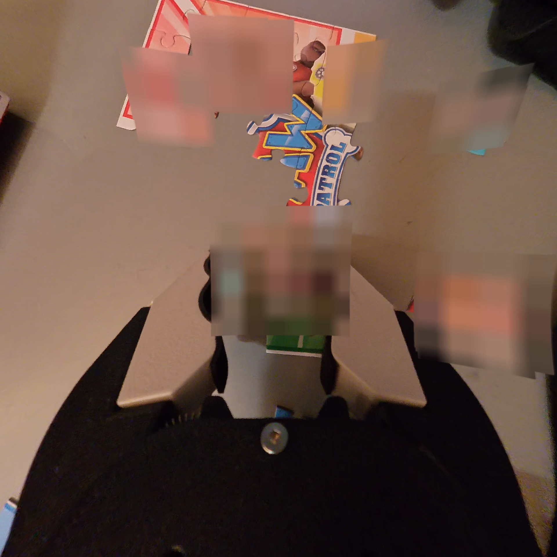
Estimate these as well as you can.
Looking through the camera, the grey table near [75, 211] is about 16.1 cm away.
In camera coordinates, the spot at pixel [75, 134] has a depth of 16.6 cm.
The camera sees the spot at pixel [383, 377] at a depth of 6.7 cm.
The range from the camera to the spot at pixel [207, 169] is 16.5 cm.
The distance between the camera and the spot at pixel [56, 17] comes out to 17.5 cm.
